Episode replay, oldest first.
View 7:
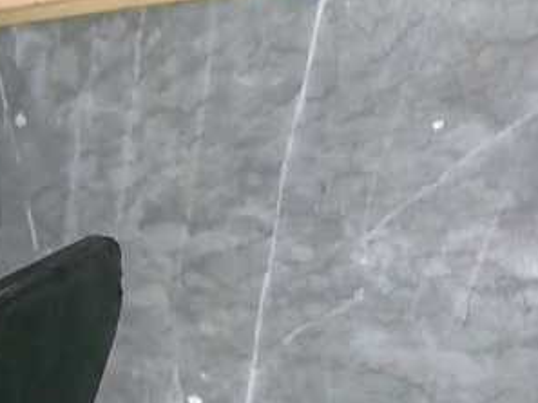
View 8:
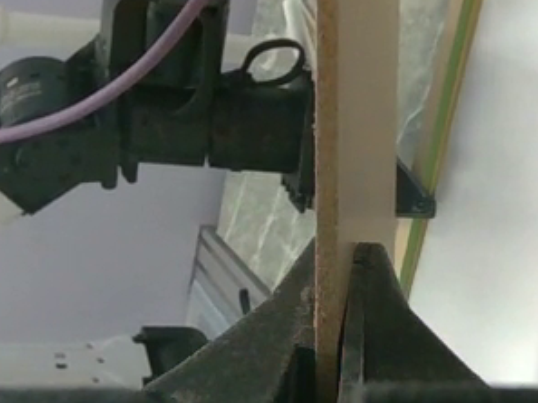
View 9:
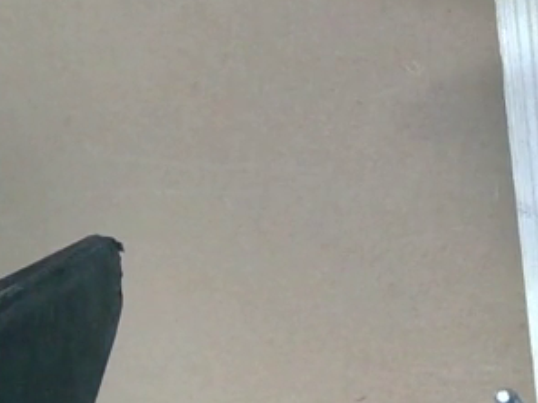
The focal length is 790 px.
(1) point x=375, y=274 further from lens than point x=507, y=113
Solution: Yep
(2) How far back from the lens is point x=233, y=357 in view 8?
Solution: The distance between the lens and point x=233, y=357 in view 8 is 9.0 cm.
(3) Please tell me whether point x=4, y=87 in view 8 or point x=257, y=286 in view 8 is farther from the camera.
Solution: Comparing point x=257, y=286 in view 8 and point x=4, y=87 in view 8, the more distant object is point x=257, y=286 in view 8.
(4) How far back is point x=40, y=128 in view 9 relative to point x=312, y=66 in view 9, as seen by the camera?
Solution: The range offset of point x=40, y=128 in view 9 beyond point x=312, y=66 in view 9 is 8.1 cm.
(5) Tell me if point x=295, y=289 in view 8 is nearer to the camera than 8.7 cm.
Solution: Nope
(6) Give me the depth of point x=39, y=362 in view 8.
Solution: The estimated depth of point x=39, y=362 in view 8 from the camera is 61.3 cm.
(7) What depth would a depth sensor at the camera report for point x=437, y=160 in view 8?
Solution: Seen from the camera, point x=437, y=160 in view 8 lies at a depth of 54.6 cm.
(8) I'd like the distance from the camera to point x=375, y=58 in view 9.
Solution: The z-distance from the camera to point x=375, y=58 in view 9 is 21.6 cm.
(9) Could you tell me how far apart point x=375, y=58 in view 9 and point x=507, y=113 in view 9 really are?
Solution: Measured point to point, point x=375, y=58 in view 9 and point x=507, y=113 in view 9 are 4.0 cm apart.
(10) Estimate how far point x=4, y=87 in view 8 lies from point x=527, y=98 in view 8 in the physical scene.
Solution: The actual distance between point x=527, y=98 in view 8 and point x=4, y=87 in view 8 is close to 30.9 cm.
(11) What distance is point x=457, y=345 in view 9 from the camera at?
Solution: The range from the camera to point x=457, y=345 in view 9 is 24.7 cm.
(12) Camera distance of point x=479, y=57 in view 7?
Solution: From where the picture was taken, point x=479, y=57 in view 7 is about 21.6 cm away.
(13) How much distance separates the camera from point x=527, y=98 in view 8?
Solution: Point x=527, y=98 in view 8 lies at roughly 46.8 cm from the camera.
